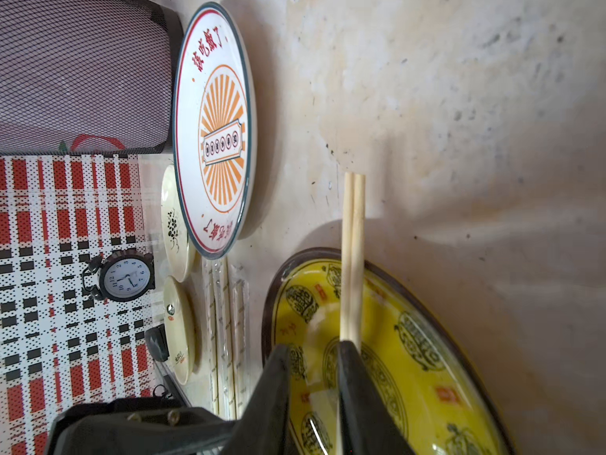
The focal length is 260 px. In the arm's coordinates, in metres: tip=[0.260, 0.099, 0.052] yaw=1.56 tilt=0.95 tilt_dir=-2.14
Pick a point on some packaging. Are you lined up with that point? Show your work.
Packaging: pixel (224, 334)
Where the gripper would land if it went straight down: (383, 331)
Gap right in the picture: about -0.209 m
Gap up in the picture: about -0.075 m
Picture right, in the arm's axes = (cos(yaw), sin(yaw)) = (cos(1.56), sin(1.56)) = (0.011, 1.000)
Picture up, in the arm's axes = (-sin(yaw), cos(yaw)) = (-1.000, 0.011)
Move = gap right * picture right + gap up * picture up = -0.209 * (0.011, 1.000) + (-0.075) * (-1.000, 0.011) = (0.073, -0.210) m
Target = tip + move = (0.260, 0.099) + (0.073, -0.210) = (0.333, -0.111) m
Distance to move = sqrt(0.073^2 + (-0.210)^2) = 0.222 m
Lined up (within 0.02 m)? 0.222 >= 0.02, so no
